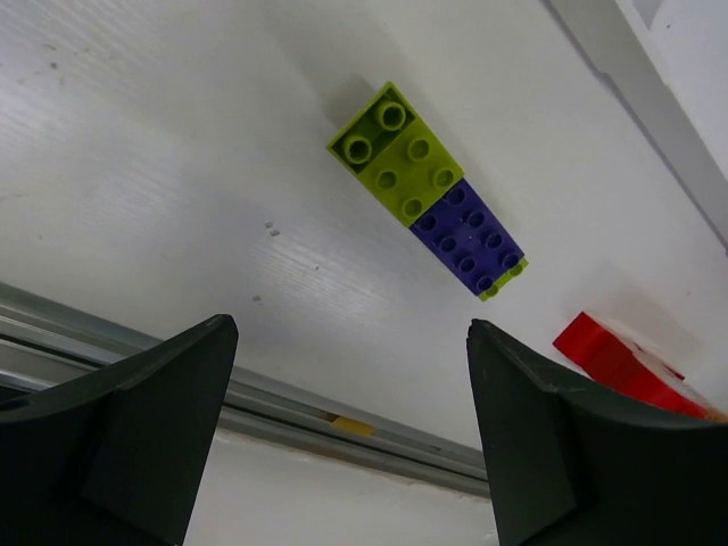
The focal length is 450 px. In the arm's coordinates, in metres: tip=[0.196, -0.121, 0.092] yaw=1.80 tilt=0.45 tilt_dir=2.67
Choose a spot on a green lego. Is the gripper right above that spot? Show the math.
Green lego: at (385, 147)
Where the gripper would land: (301, 224)
Gap right in the picture ≈ 0.026 m
Gap up in the picture ≈ 0.048 m
Picture right, in the arm's axes = (cos(yaw), sin(yaw)) = (cos(1.80), sin(1.80)) = (-0.227, 0.974)
Picture up, in the arm's axes = (-sin(yaw), cos(yaw)) = (-0.974, -0.227)
Move = gap right · picture right + gap up · picture up = 0.026 · (-0.227, 0.974) + 0.048 · (-0.974, -0.227) = (-0.053, 0.014) m
New position = tip + move = (0.196, -0.121) + (-0.053, 0.014) = (0.143, -0.107) m
Distance to move = √((-0.053)² + 0.014²) = 0.055 m
Lined up (within 0.02 m)? 0.055 ≥ 0.02, so no
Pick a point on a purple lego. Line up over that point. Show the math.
Purple lego: at (458, 228)
Where the gripper would land: (301, 224)
Gap right in the picture ≈ 0.063 m
Gap up in the picture ≈ 0.008 m
Picture right, in the arm's axes = (cos(yaw), sin(yaw)) = (cos(1.80), sin(1.80)) = (-0.227, 0.974)
Picture up, in the arm's axes = (-sin(yaw), cos(yaw)) = (-0.974, -0.227)
Move = gap right · picture right + gap up · picture up = 0.063 · (-0.227, 0.974) + 0.008 · (-0.974, -0.227) = (-0.022, 0.060) m
New position = tip + move = (0.196, -0.121) + (-0.022, 0.060) = (0.174, -0.061) m
Distance to move = √((-0.022)² + 0.060²) = 0.064 m
Lined up to begin with (within 0.02 m)? 0.064 ≥ 0.02, so no
